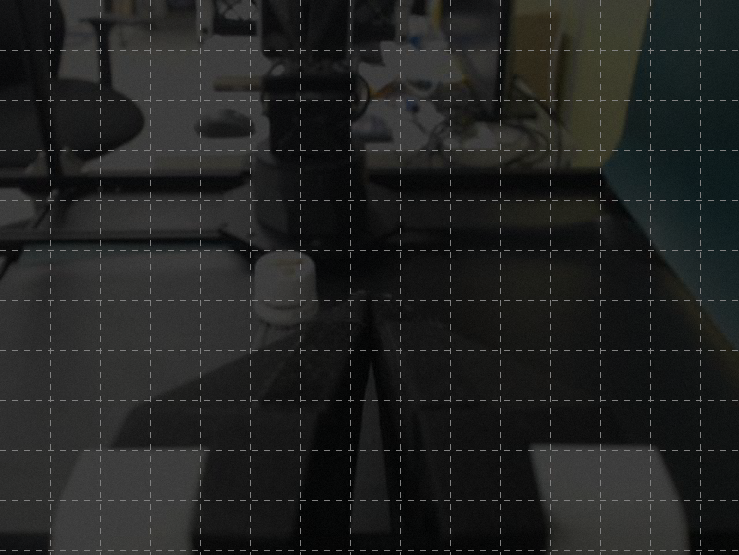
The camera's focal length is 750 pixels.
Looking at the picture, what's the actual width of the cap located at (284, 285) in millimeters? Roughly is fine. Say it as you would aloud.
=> Thirty-two millimetres
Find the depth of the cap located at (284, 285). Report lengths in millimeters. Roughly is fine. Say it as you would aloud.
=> Three hundred seventy-nine millimetres
